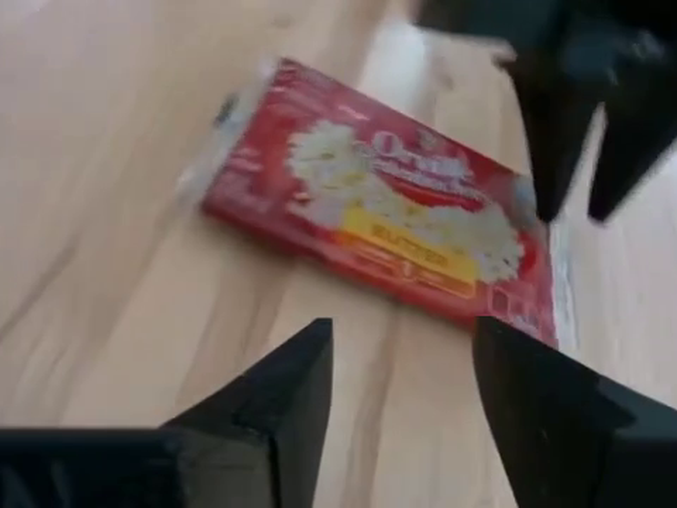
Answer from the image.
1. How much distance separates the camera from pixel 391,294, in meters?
That's 0.183 meters.
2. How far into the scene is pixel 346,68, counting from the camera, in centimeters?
About 26.2 centimeters.
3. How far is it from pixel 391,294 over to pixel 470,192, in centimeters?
7.0 centimeters
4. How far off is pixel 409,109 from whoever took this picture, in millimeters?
Maybe 263 millimeters.
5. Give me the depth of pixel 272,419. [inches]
About 2.4 inches from the camera.
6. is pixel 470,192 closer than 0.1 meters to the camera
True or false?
False.
